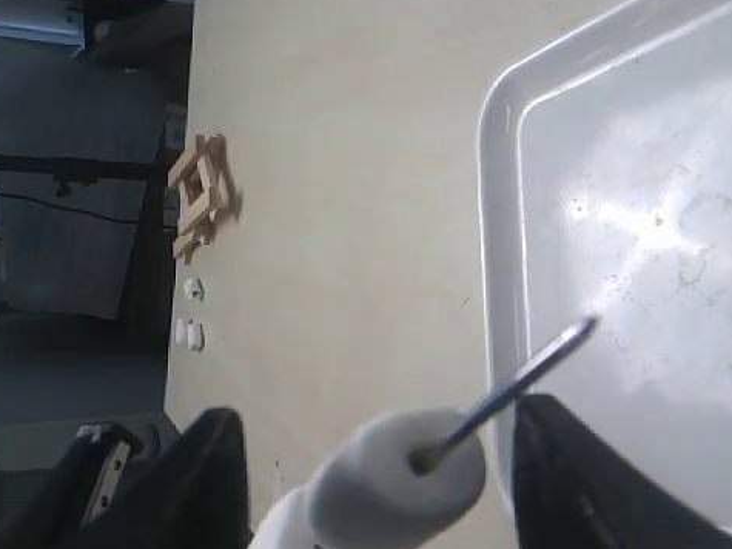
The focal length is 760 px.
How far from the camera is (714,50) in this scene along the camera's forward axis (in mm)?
242

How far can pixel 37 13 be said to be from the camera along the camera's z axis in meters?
3.21

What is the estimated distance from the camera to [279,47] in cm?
61.1

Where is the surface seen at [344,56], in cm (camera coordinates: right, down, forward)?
(-1.4, -14.4, 49.8)

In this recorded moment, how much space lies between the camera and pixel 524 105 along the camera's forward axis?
1.067 feet

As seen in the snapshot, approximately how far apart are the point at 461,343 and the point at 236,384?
354 millimetres

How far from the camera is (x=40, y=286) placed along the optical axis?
1.77 metres

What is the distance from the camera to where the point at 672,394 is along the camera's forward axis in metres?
0.25

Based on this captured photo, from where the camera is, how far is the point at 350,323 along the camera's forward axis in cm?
47.3

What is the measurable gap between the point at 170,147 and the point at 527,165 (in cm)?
158.6

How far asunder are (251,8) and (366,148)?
28.8cm

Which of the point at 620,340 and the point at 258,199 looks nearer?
the point at 620,340

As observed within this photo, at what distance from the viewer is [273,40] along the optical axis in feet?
2.04

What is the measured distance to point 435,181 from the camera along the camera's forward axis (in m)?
0.39

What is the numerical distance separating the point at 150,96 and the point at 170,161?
0.570 feet

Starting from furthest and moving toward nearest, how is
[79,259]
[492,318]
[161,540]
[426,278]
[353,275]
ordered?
[79,259]
[353,275]
[426,278]
[492,318]
[161,540]

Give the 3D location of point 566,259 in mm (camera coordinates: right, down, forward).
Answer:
(79, -6, 299)

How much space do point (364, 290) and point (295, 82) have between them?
0.666 feet

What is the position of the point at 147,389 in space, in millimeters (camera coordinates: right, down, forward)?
(-469, 246, 1647)

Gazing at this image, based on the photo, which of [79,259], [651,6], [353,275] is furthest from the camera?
[79,259]

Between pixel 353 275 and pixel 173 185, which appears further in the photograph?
pixel 173 185

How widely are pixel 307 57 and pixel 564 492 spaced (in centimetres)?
50.2

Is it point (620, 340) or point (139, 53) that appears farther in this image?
point (139, 53)
